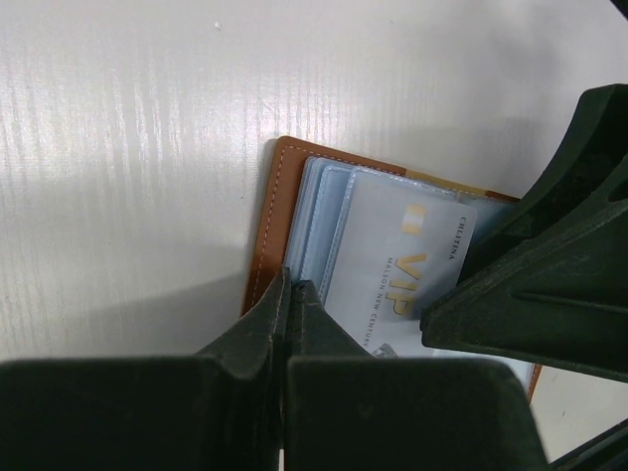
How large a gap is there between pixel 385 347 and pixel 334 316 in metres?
0.027

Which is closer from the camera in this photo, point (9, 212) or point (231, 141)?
point (9, 212)

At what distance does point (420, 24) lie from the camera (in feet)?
0.572

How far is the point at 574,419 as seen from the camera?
28.4 cm

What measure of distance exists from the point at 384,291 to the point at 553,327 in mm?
62

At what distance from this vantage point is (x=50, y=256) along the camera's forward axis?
120 mm

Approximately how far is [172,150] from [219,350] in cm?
7.9

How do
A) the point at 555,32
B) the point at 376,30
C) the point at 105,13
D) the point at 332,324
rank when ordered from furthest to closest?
the point at 555,32, the point at 376,30, the point at 105,13, the point at 332,324

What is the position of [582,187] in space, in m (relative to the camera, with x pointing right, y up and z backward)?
(0.108, 0.019, -0.154)

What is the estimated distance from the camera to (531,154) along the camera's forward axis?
0.724 feet

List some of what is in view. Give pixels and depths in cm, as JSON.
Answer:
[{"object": "silvery VIP card", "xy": [392, 259], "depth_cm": 15.4}]

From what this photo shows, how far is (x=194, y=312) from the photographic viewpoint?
14.3 centimetres

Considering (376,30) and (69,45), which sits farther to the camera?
(376,30)

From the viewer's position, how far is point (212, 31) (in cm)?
13.4

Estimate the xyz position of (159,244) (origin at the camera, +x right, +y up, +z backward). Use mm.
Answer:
(-54, -3, -135)

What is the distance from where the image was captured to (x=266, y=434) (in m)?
0.063

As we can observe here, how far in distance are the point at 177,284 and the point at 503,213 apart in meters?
0.136

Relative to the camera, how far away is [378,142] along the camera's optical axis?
17.1cm
